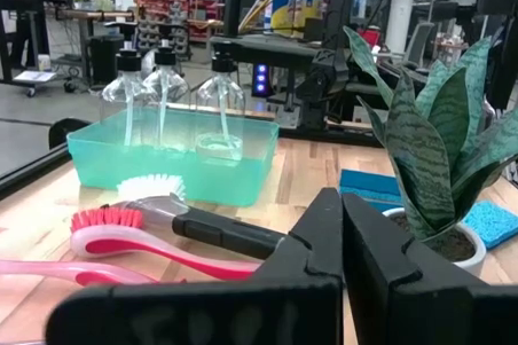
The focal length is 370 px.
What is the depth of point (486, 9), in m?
0.574
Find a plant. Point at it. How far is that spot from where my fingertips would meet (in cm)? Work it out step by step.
Where the fingertips would meet: at (344, 207), depth ≈ 11.0 cm
Plant: at (450, 157), depth ≈ 30.1 cm
Ahead = object depth − fingertip depth = 30.1 − 11.0 = 19.1 cm
Right of the fingertips ≈ 10.4 cm
Down from the fingertips ≈ -0.6 cm
Distance = √(ahead² + right² + down²) = √(19.1² + 10.4² + (-0.6)²) = 21.8 cm
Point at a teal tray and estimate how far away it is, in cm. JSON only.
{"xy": [224, 182], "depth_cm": 47.1}
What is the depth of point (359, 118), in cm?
87.2
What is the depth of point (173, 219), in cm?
38.9
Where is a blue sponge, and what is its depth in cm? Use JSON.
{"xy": [496, 225], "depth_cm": 48.3}
